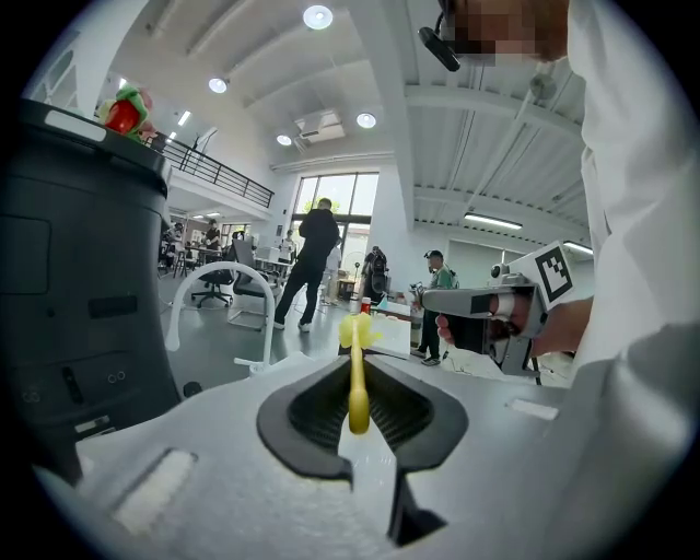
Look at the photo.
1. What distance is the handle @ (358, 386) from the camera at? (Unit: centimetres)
Depth: 8.8 cm.
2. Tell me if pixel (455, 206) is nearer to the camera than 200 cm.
No.
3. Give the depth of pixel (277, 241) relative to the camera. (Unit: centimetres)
The camera is 567.6 cm from pixel (277, 241).
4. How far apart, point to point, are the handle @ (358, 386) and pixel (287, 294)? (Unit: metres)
About 1.910 m apart.
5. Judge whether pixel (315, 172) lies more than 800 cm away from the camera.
No.
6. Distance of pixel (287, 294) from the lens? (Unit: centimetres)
Roughly 182.5 cm from the viewpoint.
